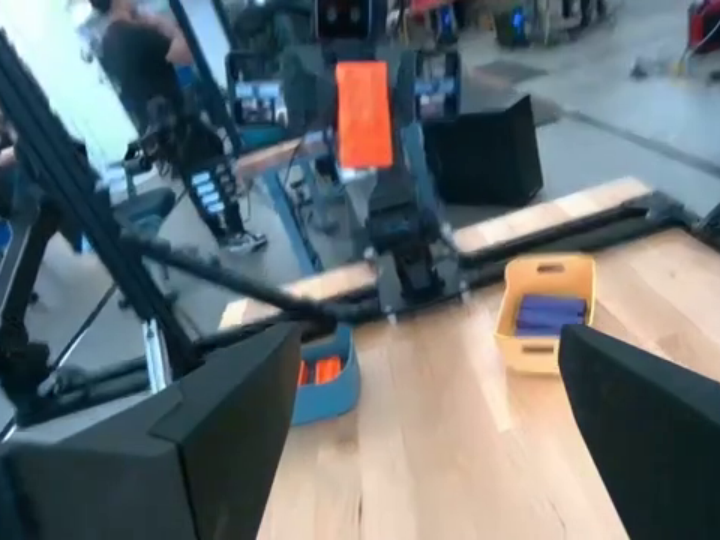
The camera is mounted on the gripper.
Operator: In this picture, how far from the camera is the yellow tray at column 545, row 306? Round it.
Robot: 56 centimeters
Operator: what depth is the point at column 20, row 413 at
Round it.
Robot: 73 centimeters
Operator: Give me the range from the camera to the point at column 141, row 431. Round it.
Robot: 6 centimeters
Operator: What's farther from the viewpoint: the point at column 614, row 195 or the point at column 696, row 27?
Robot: the point at column 696, row 27
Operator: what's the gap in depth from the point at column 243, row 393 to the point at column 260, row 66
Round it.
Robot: 31 centimeters
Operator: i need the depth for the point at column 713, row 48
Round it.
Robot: 368 centimeters
